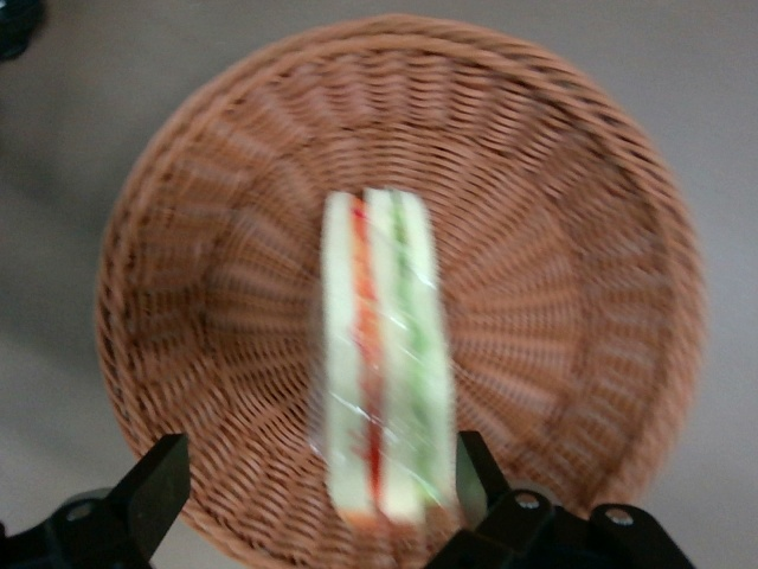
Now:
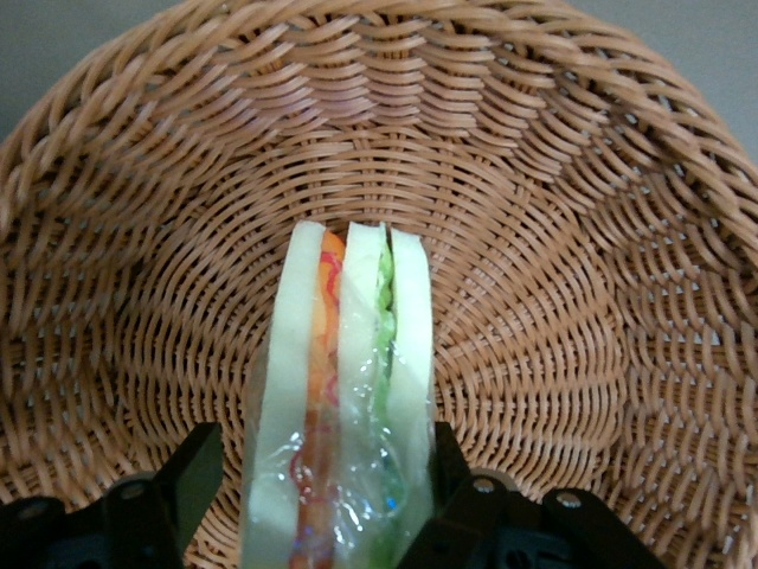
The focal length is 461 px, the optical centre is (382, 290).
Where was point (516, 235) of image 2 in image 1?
[486, 191]
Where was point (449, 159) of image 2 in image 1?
[431, 142]
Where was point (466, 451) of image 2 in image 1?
[466, 359]
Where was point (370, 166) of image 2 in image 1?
[373, 152]
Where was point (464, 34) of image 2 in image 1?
[425, 54]
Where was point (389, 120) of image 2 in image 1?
[383, 118]
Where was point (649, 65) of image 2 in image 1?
[550, 59]
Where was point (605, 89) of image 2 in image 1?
[524, 78]
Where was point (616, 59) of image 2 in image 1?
[528, 58]
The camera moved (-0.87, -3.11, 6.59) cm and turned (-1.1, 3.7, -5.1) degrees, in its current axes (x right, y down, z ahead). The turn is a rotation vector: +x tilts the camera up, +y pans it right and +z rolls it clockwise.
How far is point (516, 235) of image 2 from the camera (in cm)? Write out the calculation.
Same point in image 1: (486, 191)
Lens distortion: small
Without the rotation = (486, 191) rotated by (1.1, -3.7, 5.1) degrees = (464, 191)
Shift in x = 464 − 516 = -52 px
Pixels from centre = 464 − 382 = 82 px
Depth = (focal length × move right − pixels from centre × move ahead) / shift = (461 × (-0.87) − 82 × 6.59) / (-52) = (-401.07 − 540.38) / (-52) = -941.45 / (-52) = 18.1 cm
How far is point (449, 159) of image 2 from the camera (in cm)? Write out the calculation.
Same point in image 1: (431, 142)
Lens distortion: small
Without the rotation = (431, 142) rotated by (1.1, -3.7, 5.1) degrees = (415, 137)
Shift in x = 415 − 449 = -34 px
Pixels from centre = 415 − 382 = 33 px
Depth = (focal length × move right − pixels from centre × move ahead) / shift = (461 × (-0.87) − 33 × 6.59) / (-34) = (-401.07 − 217.47) / (-34) = -618.54 / (-34) = 18.2 cm
